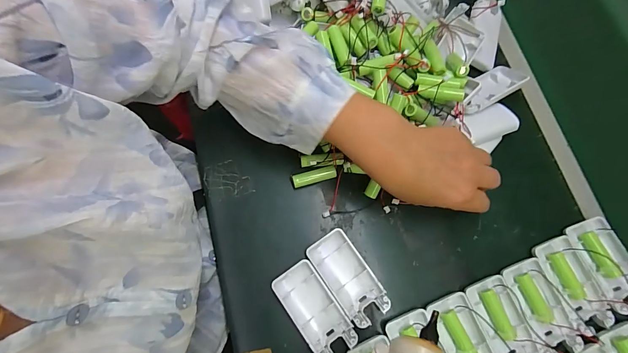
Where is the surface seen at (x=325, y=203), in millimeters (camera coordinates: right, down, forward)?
(13, 31, 361)

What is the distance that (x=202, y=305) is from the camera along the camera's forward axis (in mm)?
375

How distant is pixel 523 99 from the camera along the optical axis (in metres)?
0.397

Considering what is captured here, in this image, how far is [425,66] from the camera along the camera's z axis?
36.2 cm

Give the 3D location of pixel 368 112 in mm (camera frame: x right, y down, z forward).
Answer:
(46, -54, 274)

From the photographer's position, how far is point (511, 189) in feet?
1.210

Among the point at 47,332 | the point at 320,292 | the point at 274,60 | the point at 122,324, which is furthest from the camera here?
the point at 320,292

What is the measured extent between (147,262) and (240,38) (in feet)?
0.619

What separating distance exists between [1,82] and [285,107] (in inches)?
7.10

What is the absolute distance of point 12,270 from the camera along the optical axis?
0.164 m

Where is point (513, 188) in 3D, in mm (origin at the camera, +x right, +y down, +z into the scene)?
(230, 14, 369)

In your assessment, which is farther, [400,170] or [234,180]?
[234,180]

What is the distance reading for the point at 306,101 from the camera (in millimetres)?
276

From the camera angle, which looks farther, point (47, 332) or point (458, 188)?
point (458, 188)

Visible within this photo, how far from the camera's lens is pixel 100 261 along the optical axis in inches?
8.28

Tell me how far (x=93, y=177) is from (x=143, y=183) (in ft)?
0.109

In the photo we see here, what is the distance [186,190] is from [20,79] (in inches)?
5.21

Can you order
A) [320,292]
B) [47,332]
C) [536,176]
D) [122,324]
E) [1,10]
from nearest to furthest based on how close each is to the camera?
[1,10] → [47,332] → [122,324] → [320,292] → [536,176]

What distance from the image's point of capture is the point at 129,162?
0.746 ft

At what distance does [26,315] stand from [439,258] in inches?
13.45

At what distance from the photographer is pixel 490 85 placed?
40.8 centimetres

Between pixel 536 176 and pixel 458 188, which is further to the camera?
pixel 536 176

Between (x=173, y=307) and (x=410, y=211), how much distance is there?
253 mm
